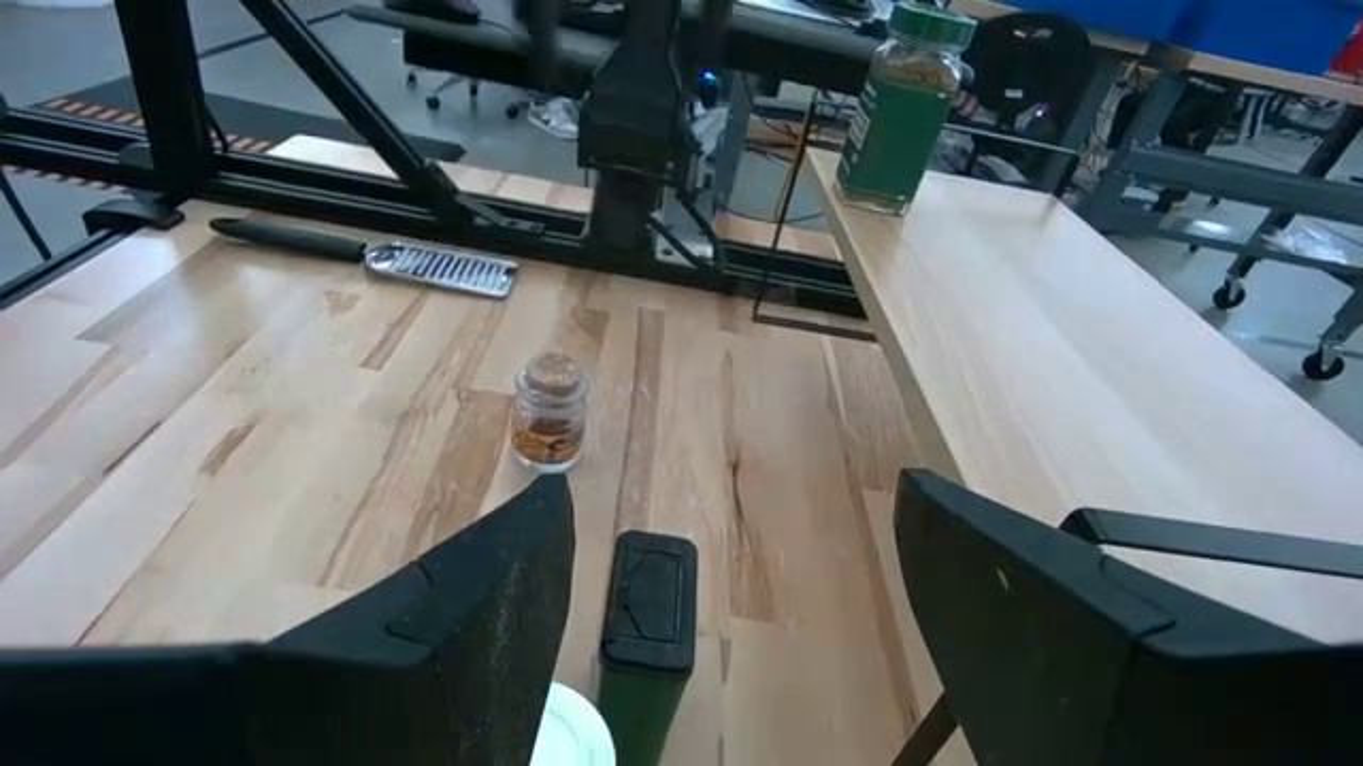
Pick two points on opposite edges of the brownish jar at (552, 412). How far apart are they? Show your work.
True span ≈ 4.0 cm
Edge pixels: (512, 412), (584, 412)
Apparent span = 584 - 512 = 72 px
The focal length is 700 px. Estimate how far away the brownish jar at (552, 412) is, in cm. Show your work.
Depth = focal length · true span / apparent span = 700 · 4.0 / 72 = 38.9 cm
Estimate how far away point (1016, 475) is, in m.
0.23
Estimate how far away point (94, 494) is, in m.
0.33
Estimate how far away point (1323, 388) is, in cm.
268.1
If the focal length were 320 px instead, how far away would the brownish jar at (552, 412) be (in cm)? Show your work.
Depth = focal length · true span / apparent span = 320 · 4.0 / 72 = 17.8 cm
